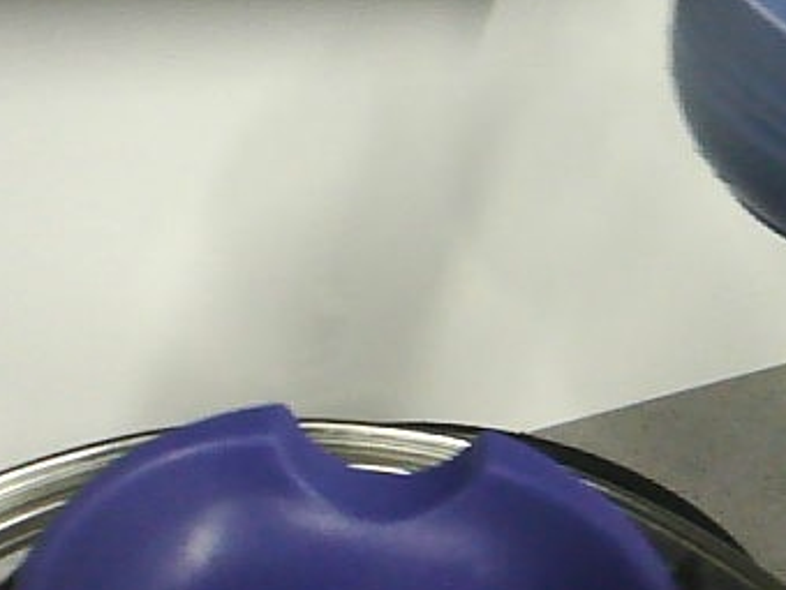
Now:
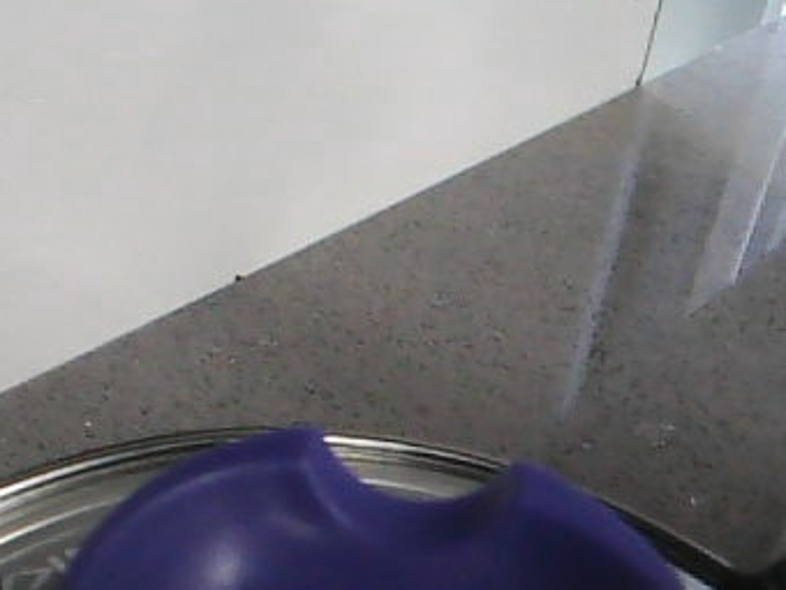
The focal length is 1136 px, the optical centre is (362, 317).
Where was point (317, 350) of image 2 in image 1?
hidden
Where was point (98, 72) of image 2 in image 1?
[433, 278]
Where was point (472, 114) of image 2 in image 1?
[731, 336]
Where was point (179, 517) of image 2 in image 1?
moved
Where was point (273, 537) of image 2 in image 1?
moved
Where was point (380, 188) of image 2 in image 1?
[646, 385]
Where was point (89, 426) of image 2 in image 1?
hidden
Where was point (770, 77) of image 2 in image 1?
out of view
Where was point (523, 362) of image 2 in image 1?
[743, 518]
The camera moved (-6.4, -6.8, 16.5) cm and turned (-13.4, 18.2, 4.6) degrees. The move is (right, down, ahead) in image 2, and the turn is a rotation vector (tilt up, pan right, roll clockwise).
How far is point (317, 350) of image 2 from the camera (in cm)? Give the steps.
Match in image 1: hidden, so can't triangulate
Estimated depth ≈ 46.0 cm
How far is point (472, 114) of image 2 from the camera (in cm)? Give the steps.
Match in image 1: (731, 336)
Lens distortion: small
With the camera's turn undone = (731, 336) rotated by (13.4, -18.2, -4.6) degrees = (351, 55)
Parallax in x = 351 - 472 = -121 px
Pixels from centre = 351 - 362 = -11 px
Depth = (focal length · move right - pixels from centre · move ahead) / parallax = (1136 · (-6.4) - (-11) · 16.5) / (-121) = (-7270.4 - (-181.5)) / (-121) = -7088.9 / (-121) = 58.6 cm
